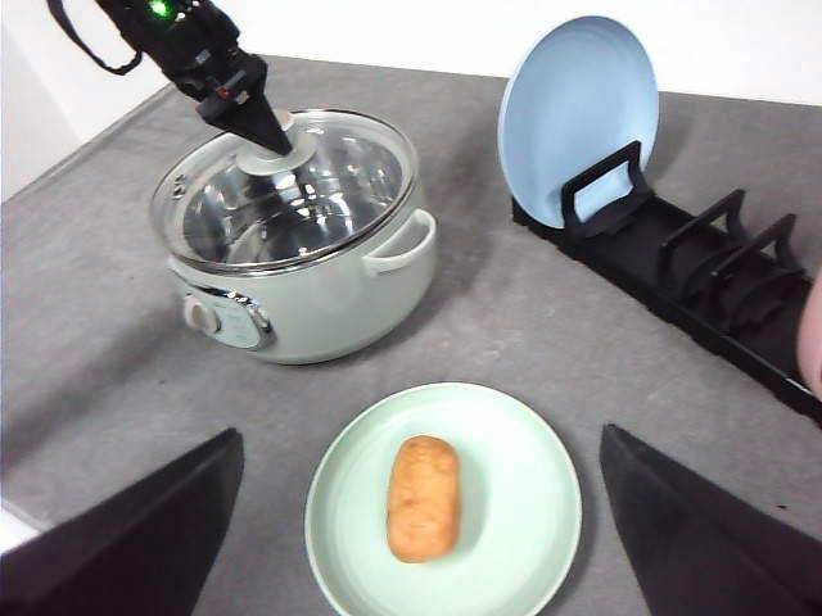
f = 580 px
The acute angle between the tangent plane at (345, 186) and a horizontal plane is 64 deg.
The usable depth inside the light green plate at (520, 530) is 17 millimetres.
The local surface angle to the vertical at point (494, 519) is 89 deg.
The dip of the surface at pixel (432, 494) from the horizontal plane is 11 deg.
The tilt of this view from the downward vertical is 43 deg.
